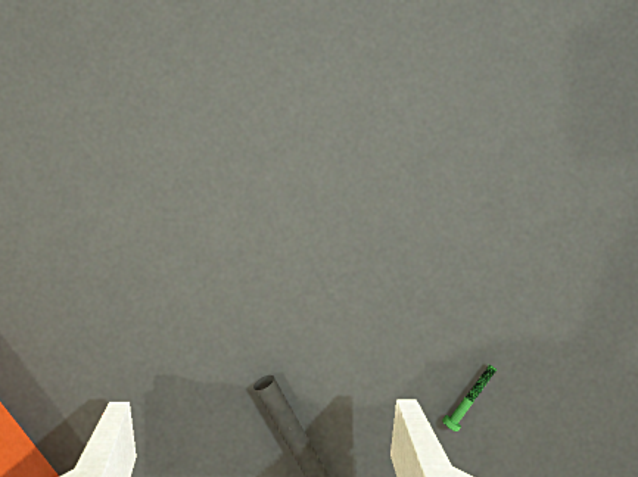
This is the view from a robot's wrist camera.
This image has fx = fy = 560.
Would moving the gripper 50 mm in its pointing direction leave it still before the bolt?
Options: No | Yes
No

In the eye-in-hand camera, how far vertically is the point at (576,167) from the gripper's approach line?
Options: down by 62 mm | up by 62 mm
up by 62 mm

Is the separation between the point at (597,287) and the tool tip below 210 mm?
Options: Yes | No
Yes

In the gripper frame, how far must I translate up or down so I'm aligned with the point at (277,329)? In millimetres, please.
up by 18 mm

How far does the point at (277,329) sit to either side of the jaws? In millimetres, please.
right by 4 mm

What direction, left or right, puts the gripper in line with the bolt?
Options: right | left
right

how far forward must the claw go to be level with the point at (277,329)
Options: 22 mm | 12 mm
22 mm

